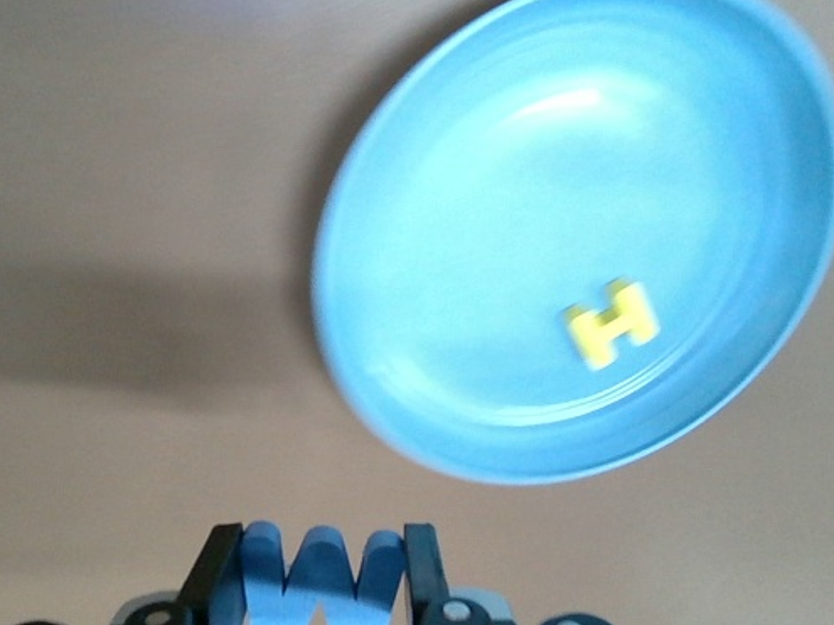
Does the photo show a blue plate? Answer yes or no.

yes

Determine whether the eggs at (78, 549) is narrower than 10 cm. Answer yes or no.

This photo doesn't show any eggs.

